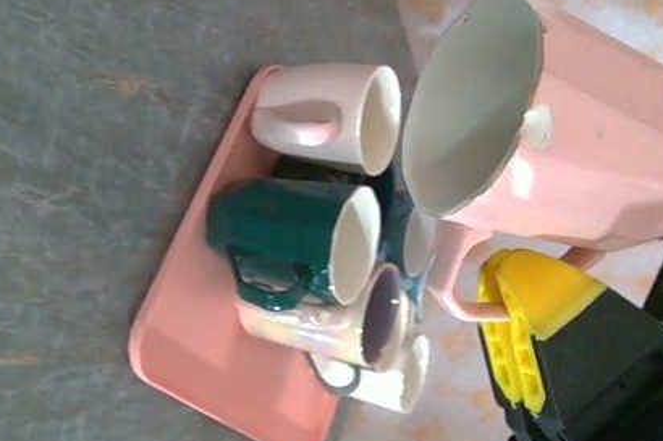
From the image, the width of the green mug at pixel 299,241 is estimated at 12.6 cm.
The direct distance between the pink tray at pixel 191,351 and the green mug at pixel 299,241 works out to 13.2 cm.
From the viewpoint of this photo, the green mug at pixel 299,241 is 42.4 cm away.
